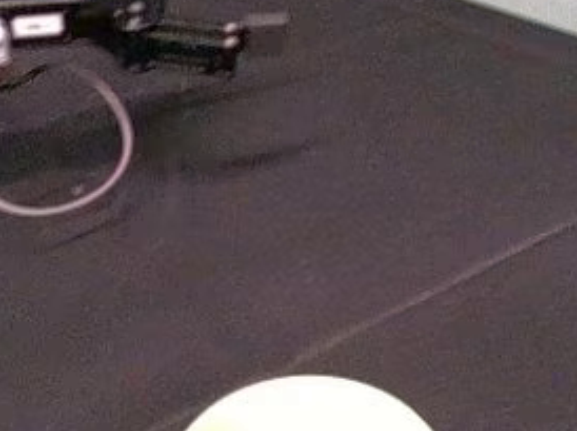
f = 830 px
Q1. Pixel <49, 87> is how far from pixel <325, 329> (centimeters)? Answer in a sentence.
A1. Going straight from pixel <325, 329> to pixel <49, 87> covers 31.9 centimeters.

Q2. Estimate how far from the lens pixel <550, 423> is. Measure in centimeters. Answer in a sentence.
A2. In this image, the depth of pixel <550, 423> is roughly 28.0 centimeters.

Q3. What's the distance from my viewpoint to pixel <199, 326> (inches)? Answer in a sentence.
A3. In this image, the depth of pixel <199, 326> is roughly 13.2 inches.

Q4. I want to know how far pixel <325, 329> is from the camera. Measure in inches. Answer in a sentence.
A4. The depth of pixel <325, 329> is 13.0 inches.

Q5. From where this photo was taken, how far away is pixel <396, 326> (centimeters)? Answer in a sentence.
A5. The depth of pixel <396, 326> is 32.8 centimeters.

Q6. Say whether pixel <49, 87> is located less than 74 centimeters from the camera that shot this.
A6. Yes

